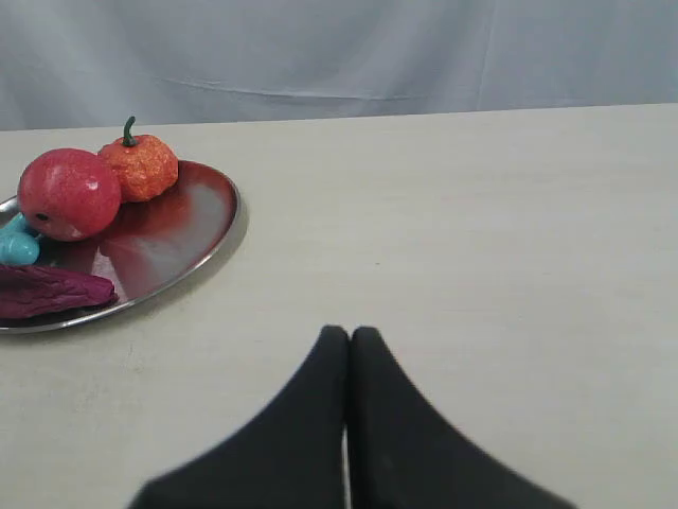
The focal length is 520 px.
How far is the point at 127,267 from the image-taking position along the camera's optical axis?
1.460 feet

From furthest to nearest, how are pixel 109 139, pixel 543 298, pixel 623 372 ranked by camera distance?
pixel 109 139 → pixel 543 298 → pixel 623 372

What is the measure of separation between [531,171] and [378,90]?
579mm

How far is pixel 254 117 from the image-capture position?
1.10 meters

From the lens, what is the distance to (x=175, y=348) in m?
0.37

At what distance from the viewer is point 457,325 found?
1.186 ft

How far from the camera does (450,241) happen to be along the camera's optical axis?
0.44m

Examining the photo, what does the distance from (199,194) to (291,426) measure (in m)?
0.49

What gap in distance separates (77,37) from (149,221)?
2.328ft

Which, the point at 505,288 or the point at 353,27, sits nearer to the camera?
the point at 505,288

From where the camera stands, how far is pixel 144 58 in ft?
3.42

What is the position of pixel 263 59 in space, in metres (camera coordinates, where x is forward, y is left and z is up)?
(1.032, 0.147, 0.344)

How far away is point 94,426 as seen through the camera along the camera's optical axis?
12.62 inches

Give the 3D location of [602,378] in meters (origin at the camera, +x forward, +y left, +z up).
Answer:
(0.316, -0.159, -0.086)

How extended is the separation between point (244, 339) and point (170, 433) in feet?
0.26

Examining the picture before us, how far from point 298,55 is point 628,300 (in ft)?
2.67

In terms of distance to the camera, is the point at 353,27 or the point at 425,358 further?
the point at 353,27

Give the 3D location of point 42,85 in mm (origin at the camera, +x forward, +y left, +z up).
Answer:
(1077, 602, 305)

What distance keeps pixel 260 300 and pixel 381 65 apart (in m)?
0.74

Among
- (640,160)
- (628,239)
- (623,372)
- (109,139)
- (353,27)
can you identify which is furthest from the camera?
(353,27)

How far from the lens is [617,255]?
0.41 m

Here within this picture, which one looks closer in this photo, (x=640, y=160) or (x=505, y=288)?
(x=505, y=288)

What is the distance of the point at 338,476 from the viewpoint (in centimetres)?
6.1
